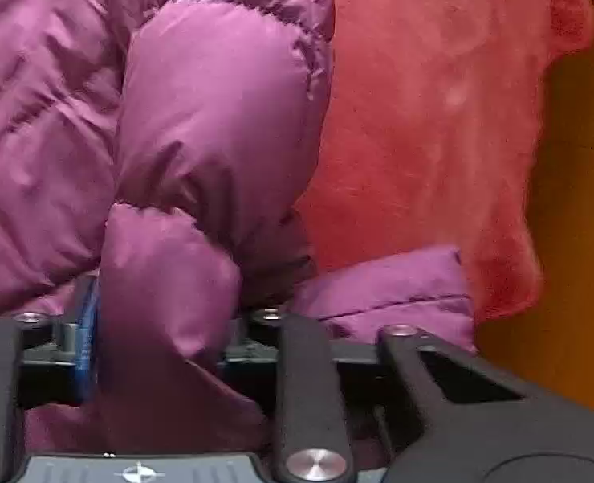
In this image, the depth of the point at 575,448 is roughly 7 cm.
The depth of the point at 495,431 is 7 cm.
The camera sees the point at 327,375 at a depth of 9 cm.
The point at 13,375 appears at a camera distance of 8 cm.
The photo places the point at 380,383 at a depth of 9 cm.
The distance from the camera to the point at 509,38 is 34 cm.
In the real scene, the point at 575,448 and the point at 13,375 are separated by 8 cm, point to point.
